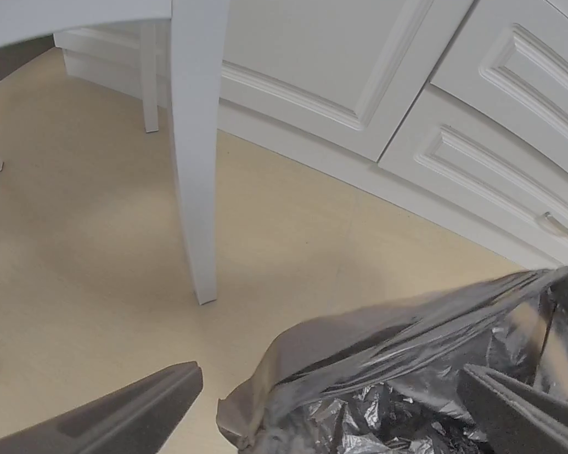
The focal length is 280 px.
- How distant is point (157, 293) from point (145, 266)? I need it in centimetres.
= 4.6
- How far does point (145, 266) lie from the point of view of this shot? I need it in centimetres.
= 39.8
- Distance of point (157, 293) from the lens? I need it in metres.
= 0.381
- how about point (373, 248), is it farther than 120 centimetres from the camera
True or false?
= False
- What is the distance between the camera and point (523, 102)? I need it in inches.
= 11.7
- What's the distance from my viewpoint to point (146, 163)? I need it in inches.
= 19.7
